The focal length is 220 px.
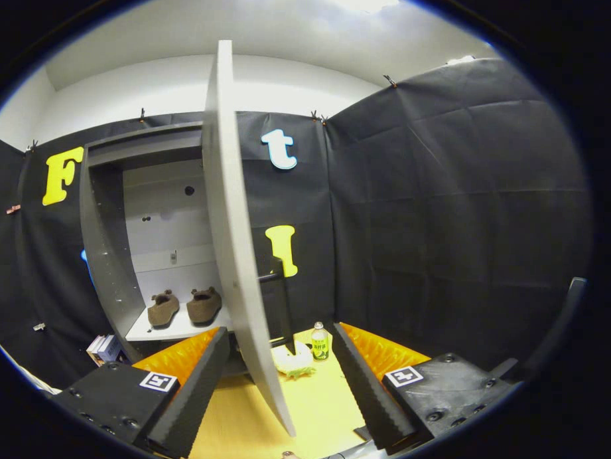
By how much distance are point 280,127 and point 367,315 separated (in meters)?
1.27

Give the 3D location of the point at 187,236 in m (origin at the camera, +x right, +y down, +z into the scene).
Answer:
(-0.418, 0.027, 0.692)

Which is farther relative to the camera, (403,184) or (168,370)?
(403,184)

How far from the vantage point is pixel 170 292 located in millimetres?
641

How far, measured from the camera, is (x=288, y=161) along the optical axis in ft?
3.57

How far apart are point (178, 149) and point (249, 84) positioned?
2.938 ft

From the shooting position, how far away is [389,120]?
0.81m

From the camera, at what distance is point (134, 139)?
391 millimetres

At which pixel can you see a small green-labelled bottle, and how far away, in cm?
(320, 341), 66.1 cm

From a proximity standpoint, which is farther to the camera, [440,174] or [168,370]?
[440,174]

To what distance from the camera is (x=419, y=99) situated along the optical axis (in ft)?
2.13

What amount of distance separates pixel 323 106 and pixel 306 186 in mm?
665

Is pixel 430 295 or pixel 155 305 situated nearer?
pixel 155 305

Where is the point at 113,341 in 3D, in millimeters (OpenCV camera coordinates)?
(-649, 447, 418)

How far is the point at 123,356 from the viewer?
17.09 inches

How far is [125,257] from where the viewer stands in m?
0.55

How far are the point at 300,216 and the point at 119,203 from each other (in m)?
0.86

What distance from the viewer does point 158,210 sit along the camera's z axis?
64.6 cm
